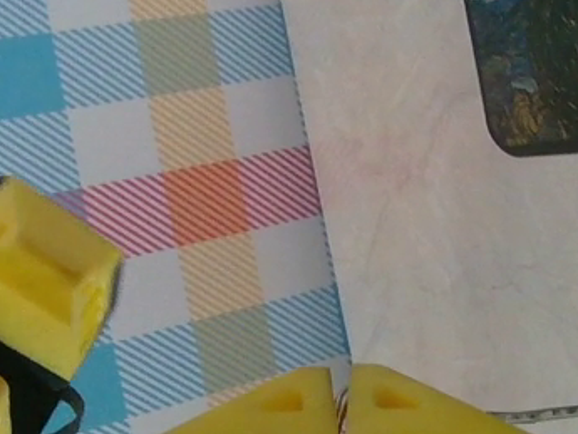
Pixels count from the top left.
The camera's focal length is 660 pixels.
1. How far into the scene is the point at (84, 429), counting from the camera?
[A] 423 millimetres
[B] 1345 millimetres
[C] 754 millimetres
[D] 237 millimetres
[C]
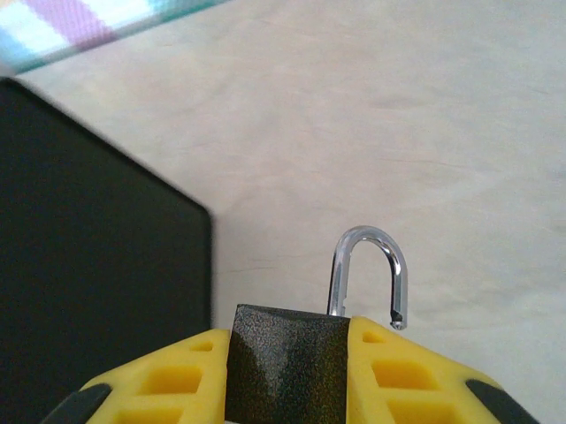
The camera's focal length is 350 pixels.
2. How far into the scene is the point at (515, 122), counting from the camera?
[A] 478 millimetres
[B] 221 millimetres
[B]
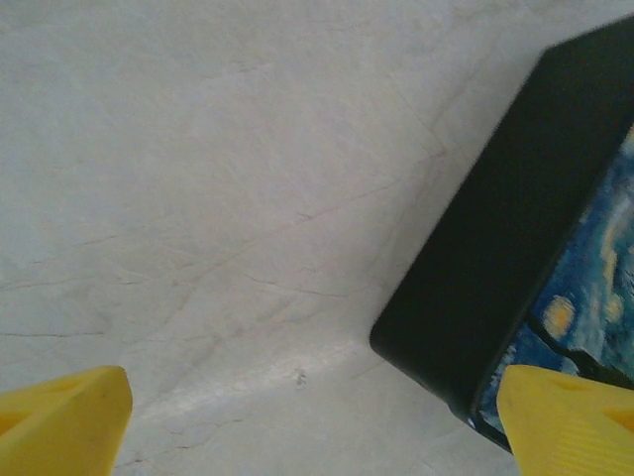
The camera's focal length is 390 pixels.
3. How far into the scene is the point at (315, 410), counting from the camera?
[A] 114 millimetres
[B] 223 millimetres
[B]
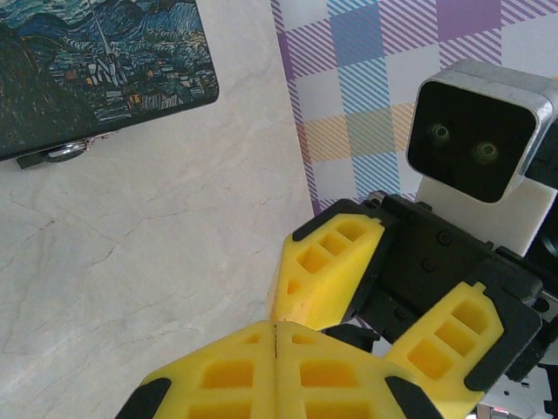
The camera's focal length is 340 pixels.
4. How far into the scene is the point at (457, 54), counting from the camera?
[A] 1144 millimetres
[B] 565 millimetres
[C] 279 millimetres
[B]
